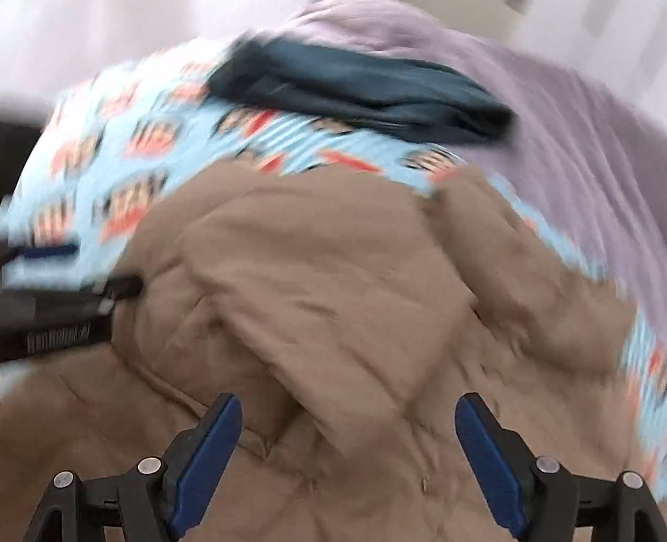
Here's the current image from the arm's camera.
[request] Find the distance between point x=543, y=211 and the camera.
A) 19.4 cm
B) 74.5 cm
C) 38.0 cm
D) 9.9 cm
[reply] C) 38.0 cm
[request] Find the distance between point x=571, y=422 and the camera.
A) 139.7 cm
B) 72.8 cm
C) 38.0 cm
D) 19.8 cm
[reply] D) 19.8 cm
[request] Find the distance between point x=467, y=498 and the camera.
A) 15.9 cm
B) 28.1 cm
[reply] A) 15.9 cm
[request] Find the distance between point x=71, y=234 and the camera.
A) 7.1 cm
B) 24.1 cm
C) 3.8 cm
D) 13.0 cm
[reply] B) 24.1 cm
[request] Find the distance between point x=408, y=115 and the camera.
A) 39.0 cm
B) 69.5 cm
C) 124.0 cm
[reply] A) 39.0 cm
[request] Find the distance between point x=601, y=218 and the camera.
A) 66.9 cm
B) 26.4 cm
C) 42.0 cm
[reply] C) 42.0 cm
